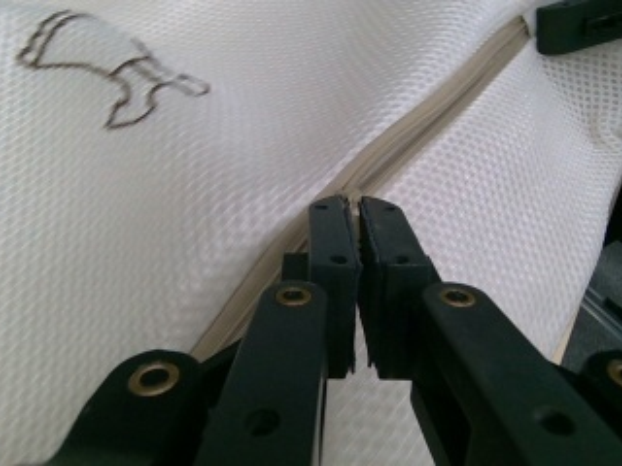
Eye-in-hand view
As for the surface at (479, 35) and the surface at (80, 389), the farther away is the surface at (479, 35).
As for the surface at (34, 329) and the surface at (129, 171), the farther away is the surface at (129, 171).
As for the surface at (199, 346) and the surface at (313, 239), the farther away is the surface at (199, 346).
From where the picture was taken, the surface at (129, 107) is about 16.6 cm away.
A straight line from the surface at (199, 346) to the surface at (80, 389) would be 3.0 cm long.
